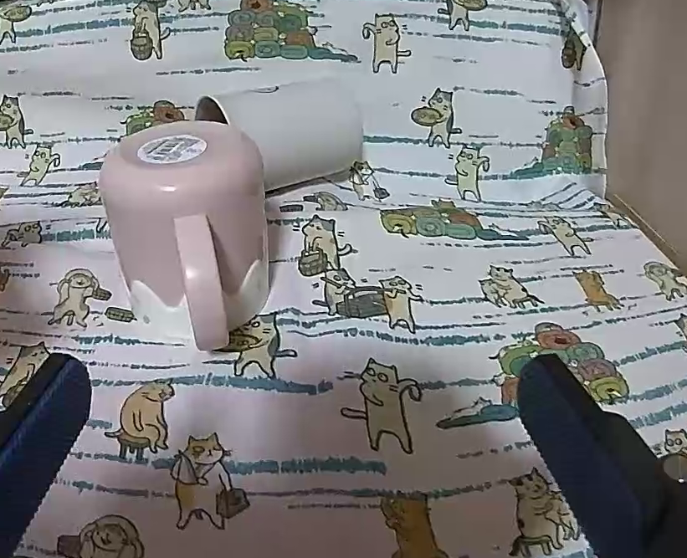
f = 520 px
The cat-print sheet at (390, 398) has a depth from the camera of 0.239 m.
In the real scene, the pink handled mug at (185, 231) and the grey cup at (289, 135) are separated by 0.159 m, point to point.
The z-distance from the camera to the pink handled mug at (185, 231) is 0.212 m.
The camera depth at the grey cup at (289, 135) is 0.345 m.
